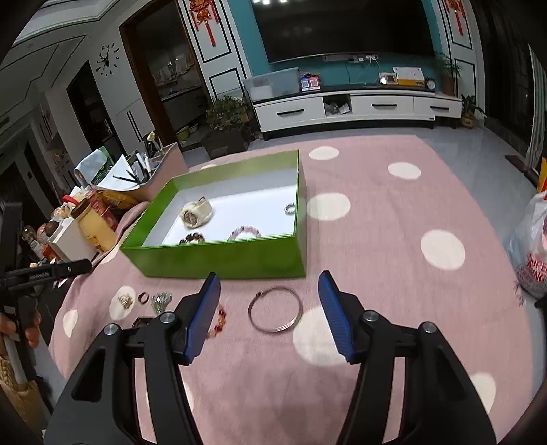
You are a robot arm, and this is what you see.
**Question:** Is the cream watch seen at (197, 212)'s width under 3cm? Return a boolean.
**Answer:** false

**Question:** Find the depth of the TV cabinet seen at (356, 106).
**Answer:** The TV cabinet seen at (356, 106) sits about 148.8cm away.

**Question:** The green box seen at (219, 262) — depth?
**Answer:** Roughly 24.3cm from the viewpoint.

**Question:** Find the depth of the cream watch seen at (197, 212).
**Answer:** The depth is 35.9cm.

